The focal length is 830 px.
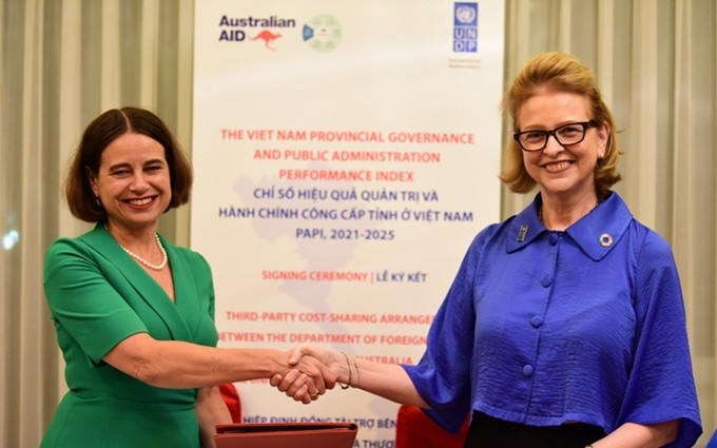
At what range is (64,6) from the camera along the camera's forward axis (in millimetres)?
3797

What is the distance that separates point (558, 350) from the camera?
202 cm

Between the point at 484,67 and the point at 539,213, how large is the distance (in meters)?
1.30

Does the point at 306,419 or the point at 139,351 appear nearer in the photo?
the point at 139,351

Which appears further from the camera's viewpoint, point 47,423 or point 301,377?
point 47,423

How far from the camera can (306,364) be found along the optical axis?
2539 mm

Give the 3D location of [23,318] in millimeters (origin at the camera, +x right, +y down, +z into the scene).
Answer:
(-1527, 433, 3787)

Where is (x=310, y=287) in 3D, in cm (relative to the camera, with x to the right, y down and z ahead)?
(-20, 26, 345)

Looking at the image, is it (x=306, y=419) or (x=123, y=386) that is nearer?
(x=123, y=386)

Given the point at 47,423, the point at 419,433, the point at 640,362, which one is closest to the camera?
the point at 640,362

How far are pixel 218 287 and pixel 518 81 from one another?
5.62 ft

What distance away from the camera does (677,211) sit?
375 centimetres

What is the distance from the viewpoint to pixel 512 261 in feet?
7.30

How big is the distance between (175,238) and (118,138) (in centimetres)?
157

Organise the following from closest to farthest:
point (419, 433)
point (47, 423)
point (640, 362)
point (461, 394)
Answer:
point (640, 362), point (461, 394), point (419, 433), point (47, 423)

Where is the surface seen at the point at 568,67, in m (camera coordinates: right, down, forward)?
(0.54, -0.40, 2.12)

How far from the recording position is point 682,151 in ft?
12.3

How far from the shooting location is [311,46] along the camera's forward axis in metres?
3.47

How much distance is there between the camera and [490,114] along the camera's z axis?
135 inches

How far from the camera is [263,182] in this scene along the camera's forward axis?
3.45 metres

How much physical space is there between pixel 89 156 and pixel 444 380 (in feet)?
3.91

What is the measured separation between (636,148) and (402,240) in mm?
1194

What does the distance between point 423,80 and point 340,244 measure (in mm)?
762
